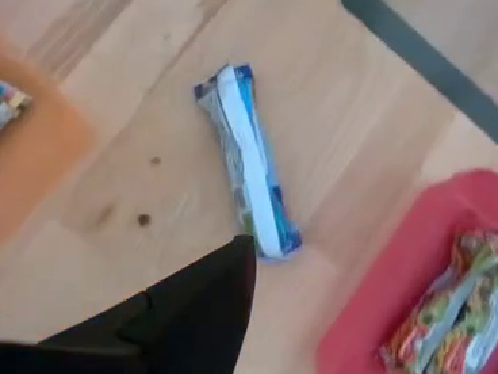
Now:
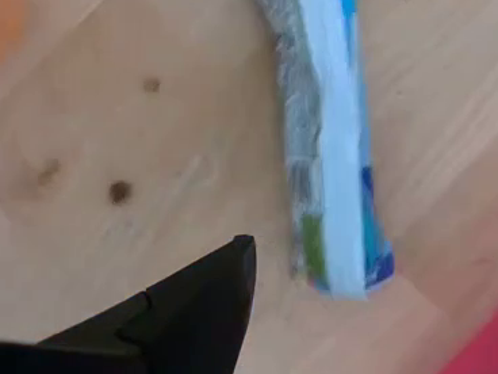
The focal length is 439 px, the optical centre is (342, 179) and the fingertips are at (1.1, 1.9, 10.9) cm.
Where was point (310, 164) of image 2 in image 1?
[242, 188]
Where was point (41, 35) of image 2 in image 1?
[97, 144]
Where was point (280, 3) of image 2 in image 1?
[215, 110]
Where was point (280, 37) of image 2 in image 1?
[218, 126]
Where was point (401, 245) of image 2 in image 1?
[306, 227]
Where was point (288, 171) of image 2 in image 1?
[233, 194]
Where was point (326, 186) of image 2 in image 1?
[250, 196]
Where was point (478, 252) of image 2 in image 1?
[356, 228]
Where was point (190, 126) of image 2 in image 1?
[178, 179]
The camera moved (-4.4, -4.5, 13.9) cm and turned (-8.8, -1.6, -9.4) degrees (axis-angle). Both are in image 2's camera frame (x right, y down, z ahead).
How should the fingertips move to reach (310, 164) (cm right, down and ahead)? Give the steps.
In image 1: (242, 188)
Lens distortion: small
Corrected for the turn = (242, 188) rotated by (8.8, 1.6, 9.4) degrees = (259, 105)
Parallax in y = 105 - 164 = -59 px
Pixels from centre = 105 - 179 = -74 px
Depth = (focal length × move down - pixels from centre × move ahead) / parallax = (439 × (-4.5) - (-74) × 13.9) / (-59) = (-1975.5 - (-1028.6)) / (-59) = -946.9 / (-59) = 16.0 cm
Right of the camera = (x - centre x) × depth / focal length = (310 - 342) × 16.0 / 439 = -1.2 cm
Down from the camera = (y - centre y) × depth / focal length = (164 - 179) × 16.0 / 439 = -0.5 cm
From the fingertips = (right, down, depth) - fingertips = (-1.2, -0.5, 16.0) - (1.1, 1.9, 10.9) = (-2.3, -2.4, 5.1) cm
Between the fingers? no
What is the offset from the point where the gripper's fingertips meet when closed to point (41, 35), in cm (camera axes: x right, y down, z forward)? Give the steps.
In image 1: (97, 144)
Lens distortion: small
Corrected for the turn = (97, 144) rotated by (8.8, 1.6, 9.4) degrees = (120, 36)
Parallax in x = 120 - 41 = 79 px
Pixels from centre = 120 - 342 = -222 px
Depth = (focal length × move right - pixels from centre × move ahead) / parallax = (439 × (-4.4) - (-222) × 13.9) / 79 = (-1931.6 - (-3085.8)) / 79 = 1154.2 / 79 = 14.6 cm
Right of the camera = (x - centre x) × depth / focal length = (41 - 342) × 14.6 / 439 = -10.0 cm
Down from the camera = (y - centre y) × depth / focal length = (35 - 179) × 14.6 / 439 = -4.8 cm
From the fingertips = (right, down, depth) - fingertips = (-10.0, -4.8, 14.6) - (1.1, 1.9, 10.9) = (-11.1, -6.7, 3.7) cm
Between the fingers? no
